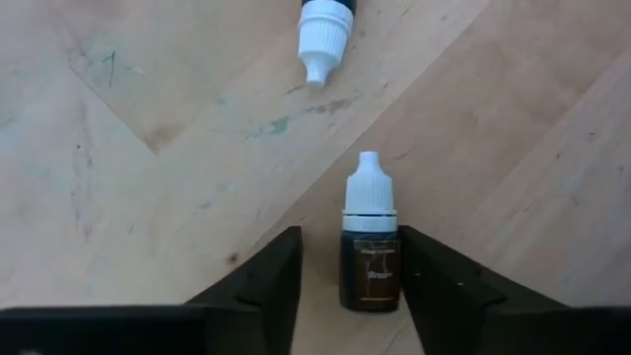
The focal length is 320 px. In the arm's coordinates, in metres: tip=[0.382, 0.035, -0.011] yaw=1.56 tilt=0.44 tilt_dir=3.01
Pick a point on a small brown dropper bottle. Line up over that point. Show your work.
Small brown dropper bottle: pixel (370, 258)
Spot straight below the gripper: (347, 236)
Gap right in the image ≈ 0.005 m
Gap up in the image ≈ -0.006 m
Image right, in the arm's axes = (cos(yaw), sin(yaw)) = (cos(1.56), sin(1.56)) = (0.011, 1.000)
Image up, in the arm's axes = (-sin(yaw), cos(yaw)) = (-1.000, 0.011)
Move = gap right · image right + gap up · image up = 0.005 · (0.011, 1.000) + (-0.006) · (-1.000, 0.011) = (0.006, 0.005) m
Goal = tip + move = (0.382, 0.035) + (0.006, 0.005) = (0.388, 0.040) m
Length of the move = √(0.006² + 0.005²) = 0.008 m
Already lined up (within 0.02 m)? 0.008 < 0.02, so yes
